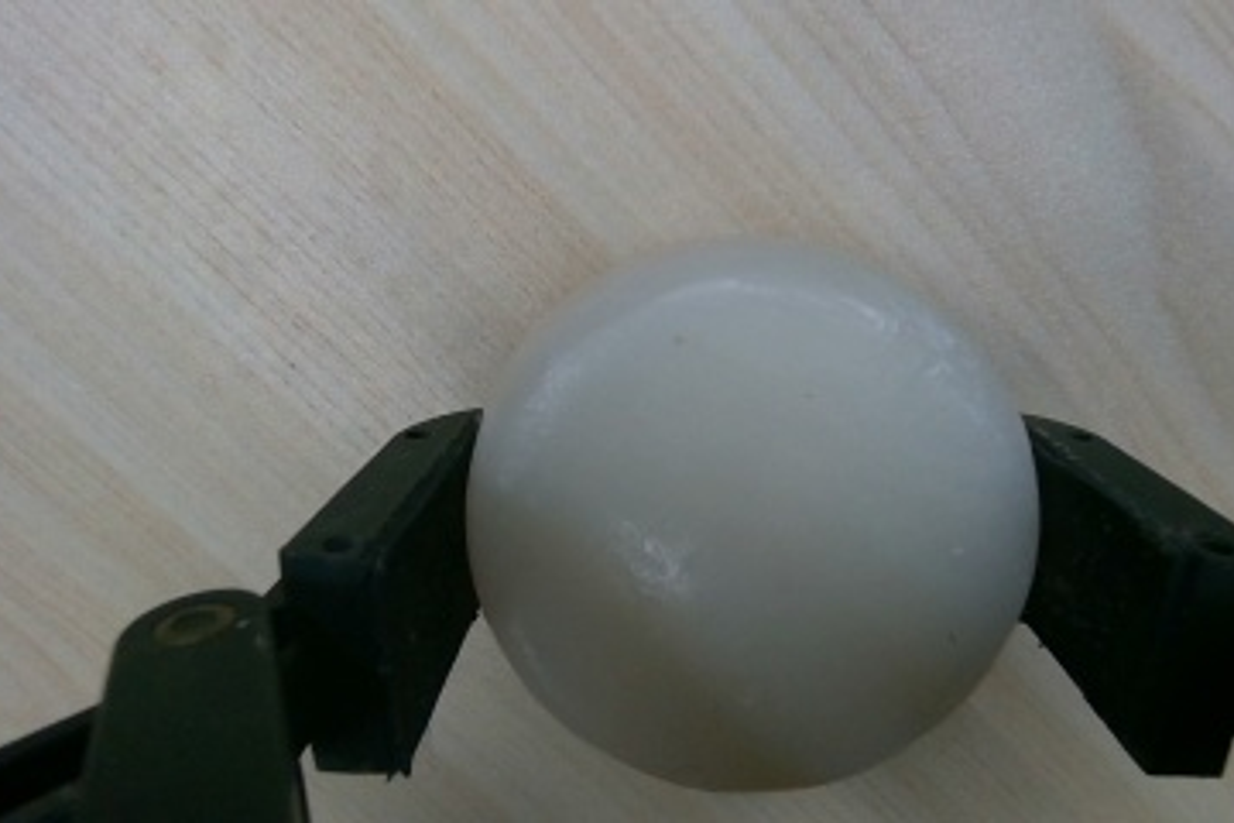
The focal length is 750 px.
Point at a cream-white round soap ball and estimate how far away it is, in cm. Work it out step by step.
Location: (752, 495)
Endpoints: (471, 516), (1036, 516)
Apparent span = 1036 − 471 = 565 px
Actual span ≈ 6.2 cm
Distance = focal length × actual span ÷ apparent span = 750 × 6.2 ÷ 565 = 8.2 cm
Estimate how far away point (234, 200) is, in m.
0.11
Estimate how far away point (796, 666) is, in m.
0.08
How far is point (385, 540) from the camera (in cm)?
6.7
